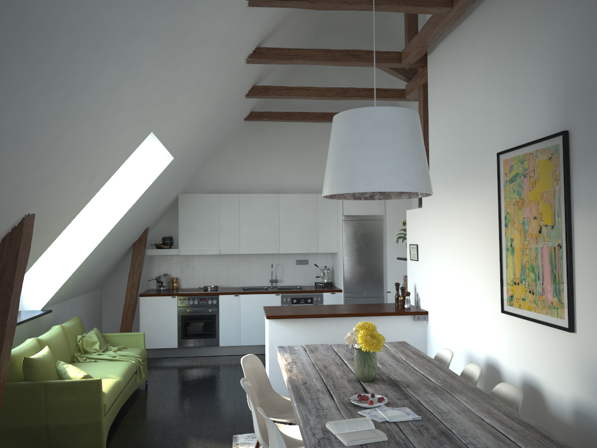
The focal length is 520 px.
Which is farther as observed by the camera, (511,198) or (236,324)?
(236,324)

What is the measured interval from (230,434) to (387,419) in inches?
92.1

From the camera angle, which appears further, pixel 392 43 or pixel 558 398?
pixel 392 43

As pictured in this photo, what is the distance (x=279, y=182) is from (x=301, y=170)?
41cm

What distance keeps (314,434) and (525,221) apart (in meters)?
2.05

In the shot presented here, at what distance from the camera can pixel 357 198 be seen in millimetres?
3613

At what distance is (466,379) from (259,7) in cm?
335

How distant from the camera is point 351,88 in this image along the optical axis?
6.67m

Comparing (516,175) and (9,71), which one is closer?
(9,71)

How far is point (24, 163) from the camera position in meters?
2.74

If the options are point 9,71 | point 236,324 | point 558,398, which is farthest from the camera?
point 236,324

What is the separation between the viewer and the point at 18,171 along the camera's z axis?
2.76 metres

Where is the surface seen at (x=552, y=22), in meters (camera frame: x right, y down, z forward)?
(1.57, -1.24, 3.19)

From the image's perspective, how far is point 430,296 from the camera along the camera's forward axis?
5.30 m

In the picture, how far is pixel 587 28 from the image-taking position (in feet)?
9.45

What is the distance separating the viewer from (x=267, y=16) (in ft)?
15.6

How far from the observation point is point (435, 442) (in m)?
2.28

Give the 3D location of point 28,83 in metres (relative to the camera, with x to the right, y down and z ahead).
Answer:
(-1.17, -0.61, 2.23)

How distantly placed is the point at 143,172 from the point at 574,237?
429 centimetres

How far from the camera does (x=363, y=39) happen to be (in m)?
8.05

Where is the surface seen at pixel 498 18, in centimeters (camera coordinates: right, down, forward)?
(150, -154, 386)

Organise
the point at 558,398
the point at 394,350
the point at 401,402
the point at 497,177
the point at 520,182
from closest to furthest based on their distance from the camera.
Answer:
1. the point at 401,402
2. the point at 558,398
3. the point at 520,182
4. the point at 497,177
5. the point at 394,350

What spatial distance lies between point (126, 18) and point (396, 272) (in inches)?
233
